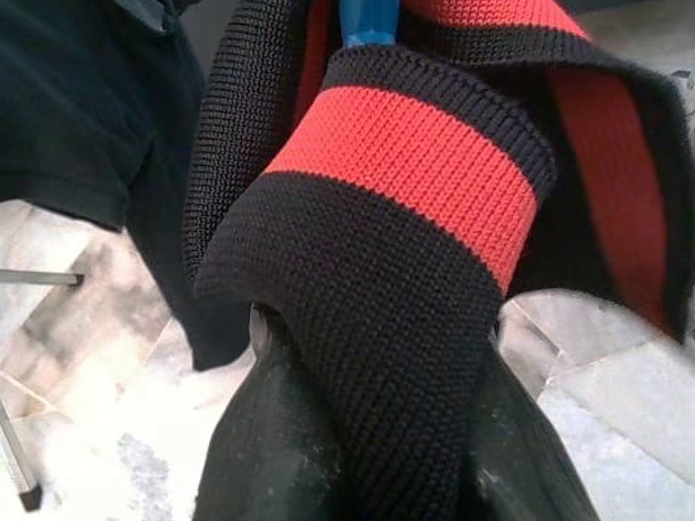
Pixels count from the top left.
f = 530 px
Question: Check whether the distance from the camera to the black red-striped garment seen at (x=416, y=198) exceeds 130 millimeters.
Answer: Nope

Question: The black red-striped garment seen at (x=416, y=198) to the point at (x=94, y=191), how far?
Answer: Approximately 412 millimeters

Question: Distance from the point at (x=583, y=435) to the point at (x=84, y=445)?
Answer: Approximately 754 millimeters

Question: Given the point at (x=55, y=464) and the point at (x=237, y=126), return the one closer to the camera.
Answer: The point at (x=237, y=126)

Question: How much distance separates the camera from the point at (x=94, y=191)?
Answer: Approximately 413 millimeters

Question: Estimate the distance that separates the point at (x=237, y=126) and the point at (x=526, y=28).
Answer: Approximately 52 millimeters

Question: How much further away from here is the point at (x=84, y=445) than the point at (x=354, y=217)?
Answer: Approximately 747 millimeters

